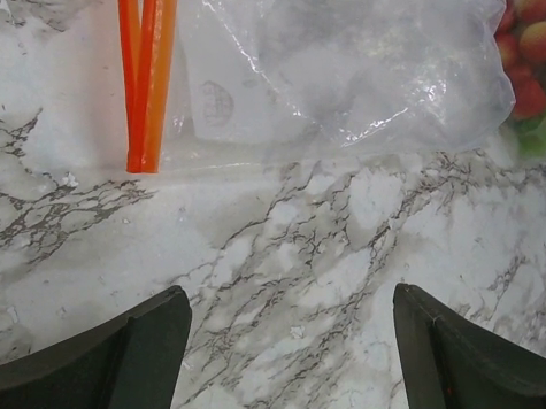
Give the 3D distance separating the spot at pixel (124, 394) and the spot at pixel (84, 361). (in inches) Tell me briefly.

Somewhere around 0.7 inches.

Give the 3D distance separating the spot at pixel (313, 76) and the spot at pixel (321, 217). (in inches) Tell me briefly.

Somewhere around 3.8 inches.

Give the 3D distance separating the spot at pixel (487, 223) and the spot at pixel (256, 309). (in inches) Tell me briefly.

Somewhere around 11.7 inches.

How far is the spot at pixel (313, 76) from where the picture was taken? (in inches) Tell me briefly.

12.3 inches or so.

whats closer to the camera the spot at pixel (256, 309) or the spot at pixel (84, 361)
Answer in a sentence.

That would be the spot at pixel (84, 361).

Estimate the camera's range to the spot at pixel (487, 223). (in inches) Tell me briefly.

17.3 inches or so.

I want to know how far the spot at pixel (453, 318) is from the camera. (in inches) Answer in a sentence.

It's 4.1 inches away.

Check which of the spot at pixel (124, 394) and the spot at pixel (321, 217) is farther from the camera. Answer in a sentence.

The more distant is the spot at pixel (321, 217).

